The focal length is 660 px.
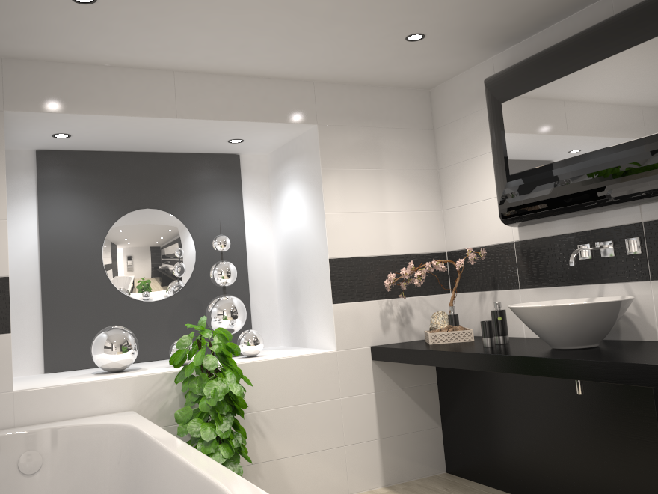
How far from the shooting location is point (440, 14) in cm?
330

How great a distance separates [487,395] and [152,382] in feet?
6.24

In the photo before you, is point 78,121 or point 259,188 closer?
point 78,121

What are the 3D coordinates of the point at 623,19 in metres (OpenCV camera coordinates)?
(1.30, -1.01, 2.93)

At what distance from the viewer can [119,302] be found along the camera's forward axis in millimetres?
4264

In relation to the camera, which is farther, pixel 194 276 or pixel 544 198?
pixel 194 276

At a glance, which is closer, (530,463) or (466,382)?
(530,463)

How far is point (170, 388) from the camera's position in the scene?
11.6 ft

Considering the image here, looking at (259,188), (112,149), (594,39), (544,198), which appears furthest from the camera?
(259,188)

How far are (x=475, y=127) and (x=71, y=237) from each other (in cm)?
265

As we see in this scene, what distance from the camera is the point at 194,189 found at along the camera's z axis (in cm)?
457

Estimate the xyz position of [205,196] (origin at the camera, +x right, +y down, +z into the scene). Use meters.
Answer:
(-0.86, -0.35, 4.60)

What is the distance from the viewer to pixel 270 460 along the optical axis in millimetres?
3768

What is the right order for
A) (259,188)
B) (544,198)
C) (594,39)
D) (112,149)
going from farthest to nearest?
1. (259,188)
2. (112,149)
3. (544,198)
4. (594,39)

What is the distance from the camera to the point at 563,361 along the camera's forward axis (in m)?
2.77

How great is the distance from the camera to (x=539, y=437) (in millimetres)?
3562

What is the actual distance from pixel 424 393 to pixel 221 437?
153 centimetres

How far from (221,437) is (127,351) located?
82 centimetres

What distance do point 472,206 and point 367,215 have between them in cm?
67

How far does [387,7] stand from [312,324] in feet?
6.70

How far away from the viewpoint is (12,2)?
2756 millimetres

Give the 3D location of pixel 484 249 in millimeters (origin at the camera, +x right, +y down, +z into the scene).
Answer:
(968, 15, 4147)

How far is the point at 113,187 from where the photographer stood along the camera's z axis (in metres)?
4.32
